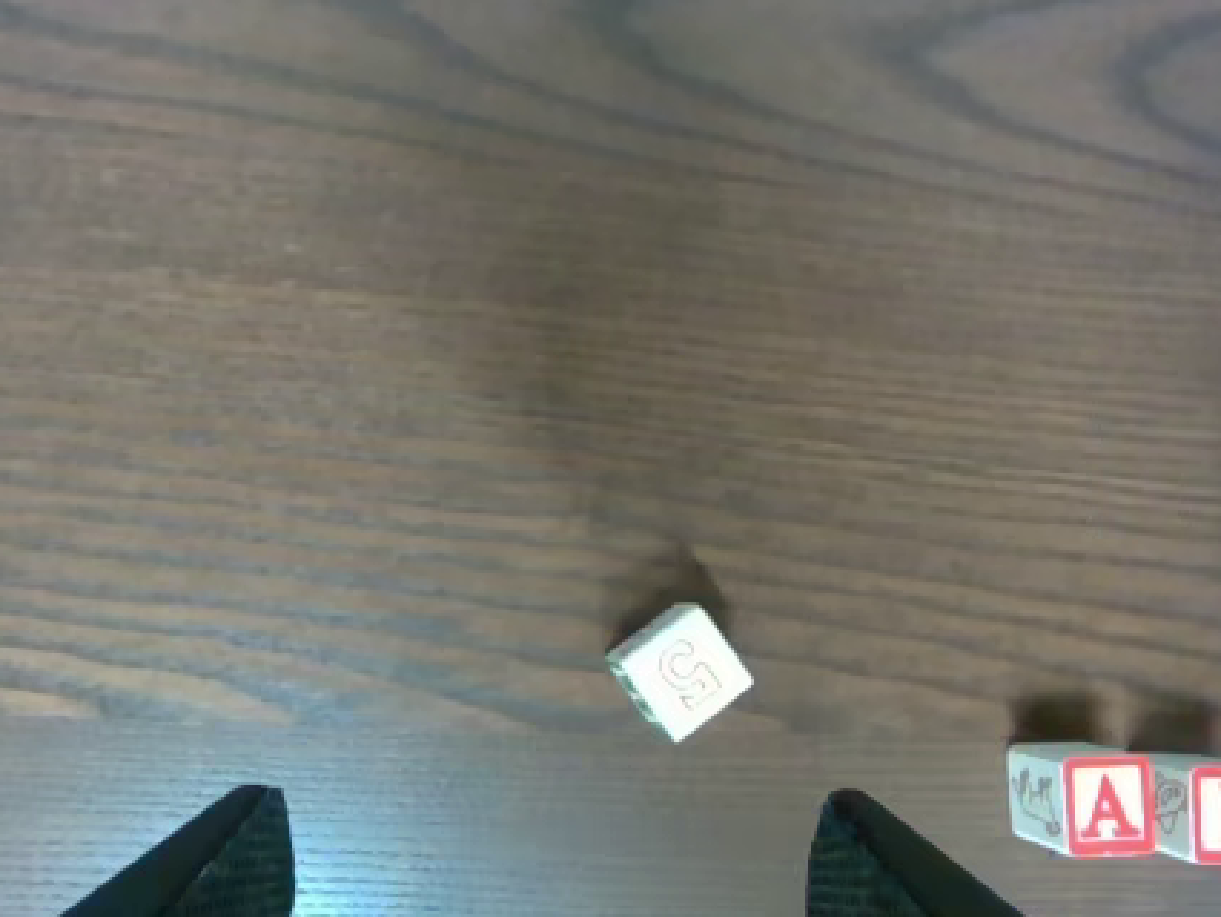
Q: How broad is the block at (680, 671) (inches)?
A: about 1.3 inches
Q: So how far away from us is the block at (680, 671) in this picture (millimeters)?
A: about 278 millimeters
